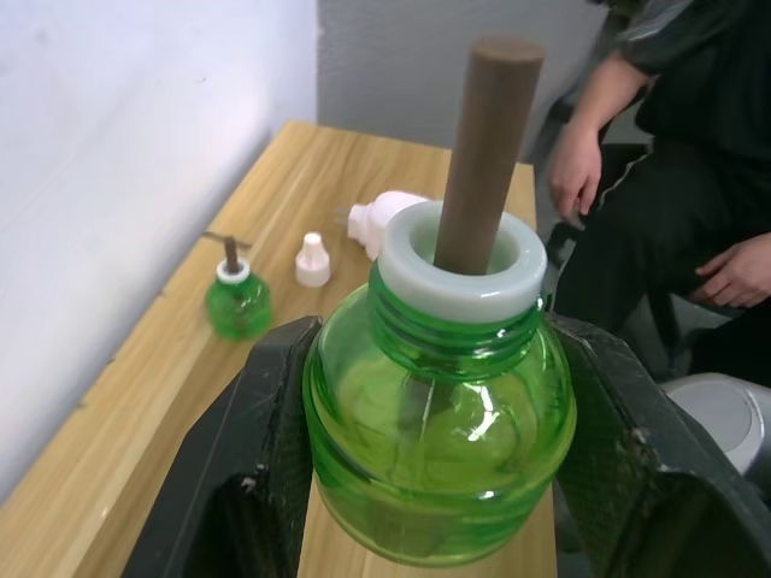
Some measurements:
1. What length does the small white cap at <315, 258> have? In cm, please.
Approximately 3.9 cm
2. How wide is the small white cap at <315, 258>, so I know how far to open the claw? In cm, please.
Approximately 2.4 cm
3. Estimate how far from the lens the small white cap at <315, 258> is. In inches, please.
Approximately 13.4 in
